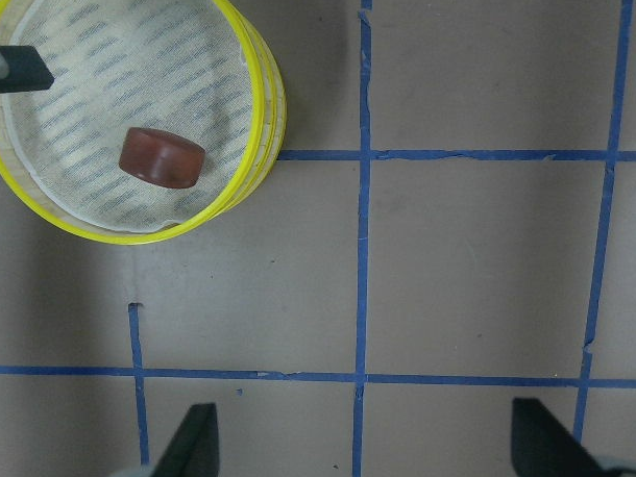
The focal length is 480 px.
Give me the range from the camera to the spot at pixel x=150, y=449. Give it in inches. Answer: Estimated at 22.1 inches.
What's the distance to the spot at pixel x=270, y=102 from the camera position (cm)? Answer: Depth: 39.4 centimeters.
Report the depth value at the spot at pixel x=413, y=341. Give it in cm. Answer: I'd say 51.2 centimeters.
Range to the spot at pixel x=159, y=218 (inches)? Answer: Somewhere near 16.3 inches.
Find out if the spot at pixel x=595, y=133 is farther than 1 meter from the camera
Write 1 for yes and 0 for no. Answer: 0
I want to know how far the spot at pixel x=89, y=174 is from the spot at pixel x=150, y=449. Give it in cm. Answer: My estimate is 33.3 centimeters.
